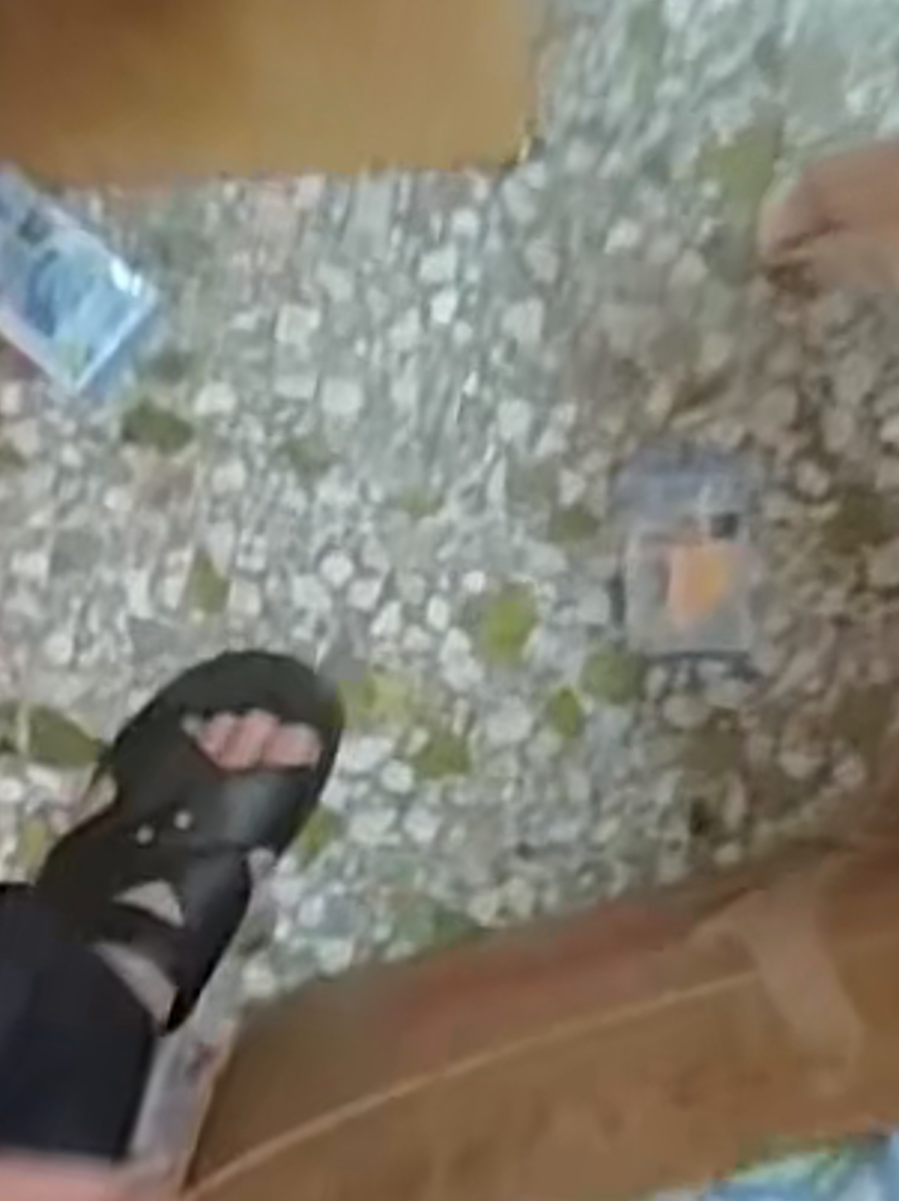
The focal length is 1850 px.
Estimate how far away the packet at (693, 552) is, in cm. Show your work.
Opposite edges: (678, 443), (690, 659)
Real span ≈ 11.4 cm
Span in pixels = √((690 − 678)² + (659 − 443)²) = 216 px
Distance = focal length × real span / span in pixels = 1850 × 11.4 / 216 = 97.6 cm
